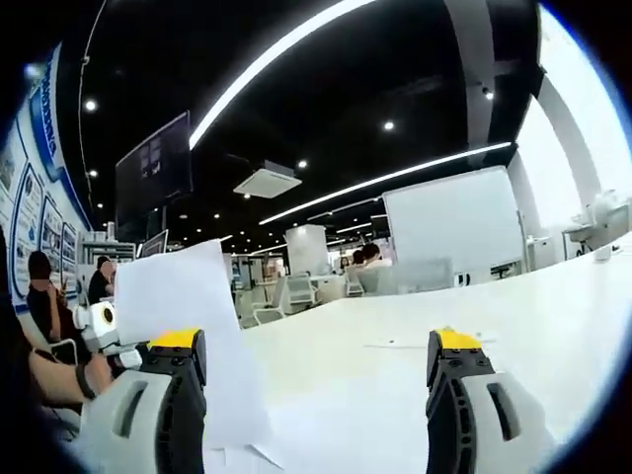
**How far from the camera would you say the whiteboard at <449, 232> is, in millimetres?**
1060 millimetres.

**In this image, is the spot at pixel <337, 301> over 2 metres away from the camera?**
Nope.

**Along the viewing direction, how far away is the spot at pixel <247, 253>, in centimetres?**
542.2 centimetres.

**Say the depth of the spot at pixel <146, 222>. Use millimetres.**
1248 millimetres.

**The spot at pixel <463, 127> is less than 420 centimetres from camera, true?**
Yep.

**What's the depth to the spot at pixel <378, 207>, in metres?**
5.292 metres.

